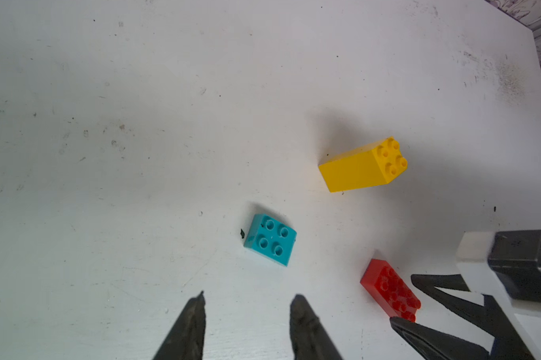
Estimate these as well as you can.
[request] How far is it, along the gripper's heading, from the fingertips to the teal brick at x=270, y=239?
[reply] 125 millimetres
[request] What's the lateral misalignment of the teal brick at x=270, y=239 relative to the jaws?
[reply] right by 20 millimetres
[request] Would the red brick at x=390, y=290 remain out ahead of the end effector after it moves 300 millimetres forward?
[reply] no
[request] Give me the depth of the yellow column at x=362, y=165.
[reply] 251 millimetres
[request] The yellow column at x=362, y=165 left of the gripper?
[reply] no
